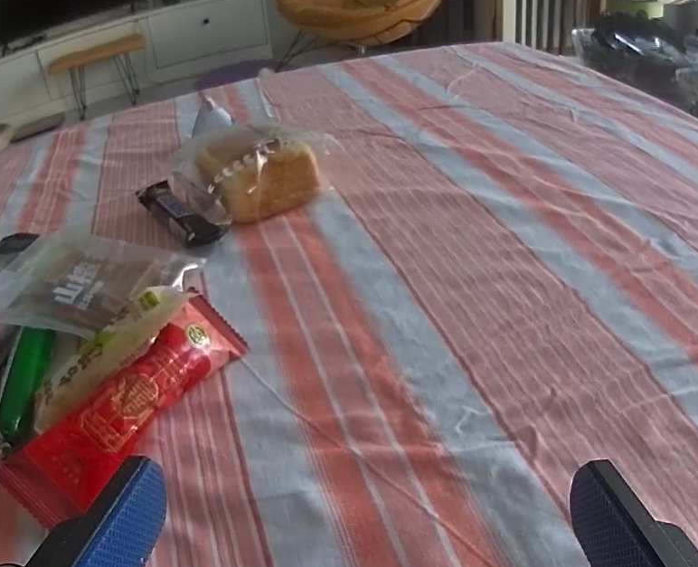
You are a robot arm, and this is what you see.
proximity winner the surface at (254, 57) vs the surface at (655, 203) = the surface at (655, 203)
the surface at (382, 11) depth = 74.3 inches
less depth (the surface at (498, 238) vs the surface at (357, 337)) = the surface at (357, 337)
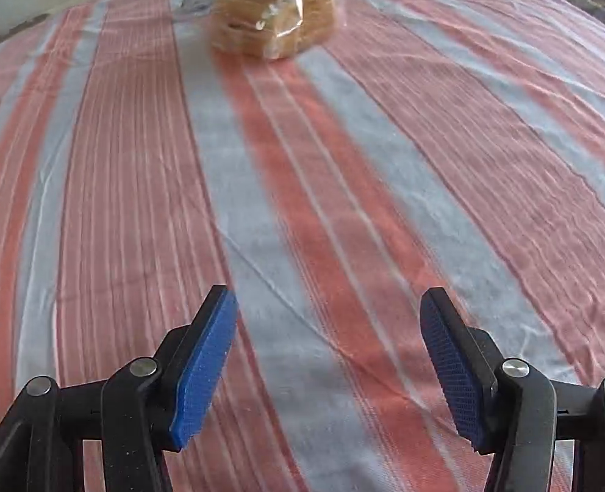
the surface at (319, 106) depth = 8.3 inches
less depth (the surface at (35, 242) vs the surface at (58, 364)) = the surface at (58, 364)
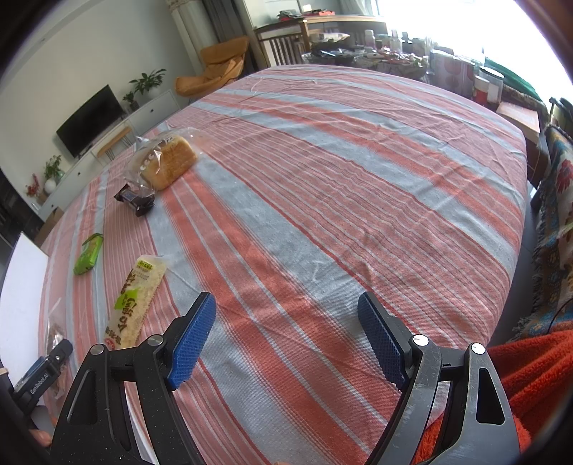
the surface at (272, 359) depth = 4.4 inches
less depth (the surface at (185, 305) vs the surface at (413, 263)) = the surface at (413, 263)
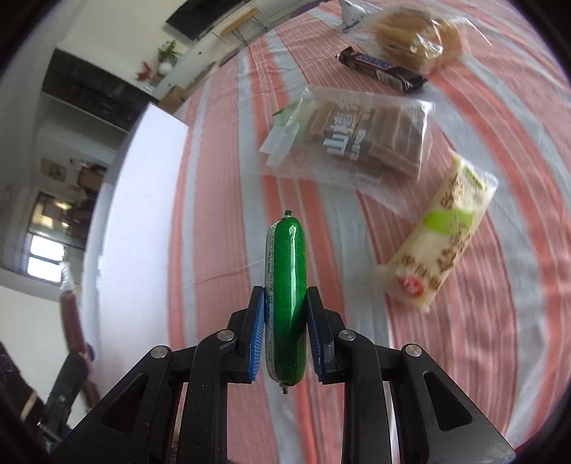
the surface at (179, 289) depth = 9.8 inches
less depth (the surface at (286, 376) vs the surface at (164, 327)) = the surface at (286, 376)
